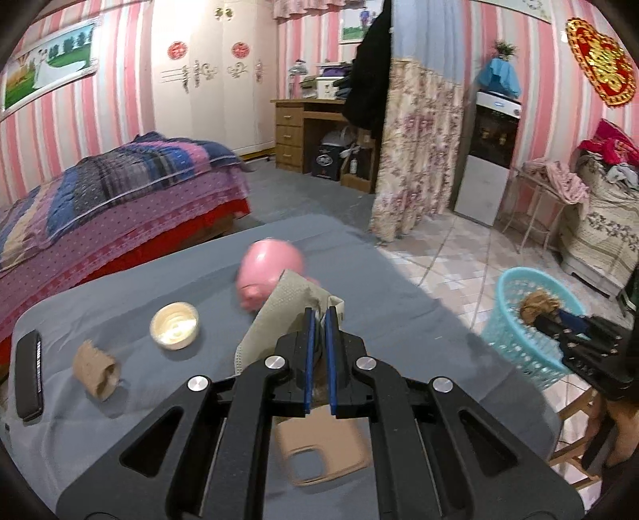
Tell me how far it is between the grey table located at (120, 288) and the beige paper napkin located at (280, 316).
340 millimetres

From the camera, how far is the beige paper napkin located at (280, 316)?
119 millimetres

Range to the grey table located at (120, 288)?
292 millimetres

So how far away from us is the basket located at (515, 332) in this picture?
252 millimetres

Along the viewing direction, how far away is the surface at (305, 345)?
85 millimetres

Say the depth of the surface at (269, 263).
272 millimetres

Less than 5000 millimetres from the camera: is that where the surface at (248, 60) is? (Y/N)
Y

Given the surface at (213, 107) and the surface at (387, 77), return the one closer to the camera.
the surface at (387, 77)

